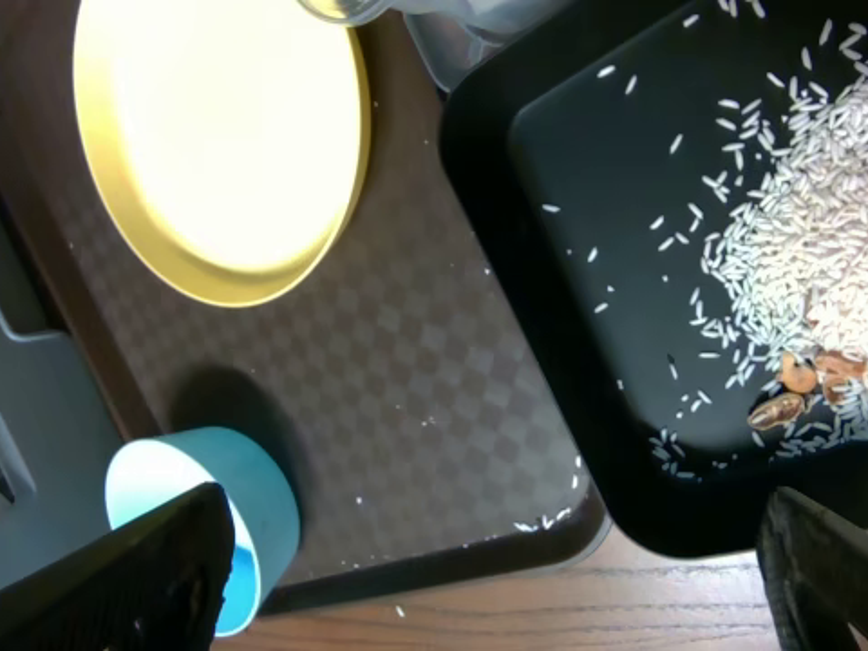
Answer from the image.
Question: In a per-half count of items, which half's total, left or right, does the yellow plate at (x=223, y=91) add to?
Answer: Left.

Question: After a pan to centre the yellow plate at (x=223, y=91) that stops halfway, on which side of centre does the yellow plate at (x=223, y=91) remain, right or left?
Answer: Left.

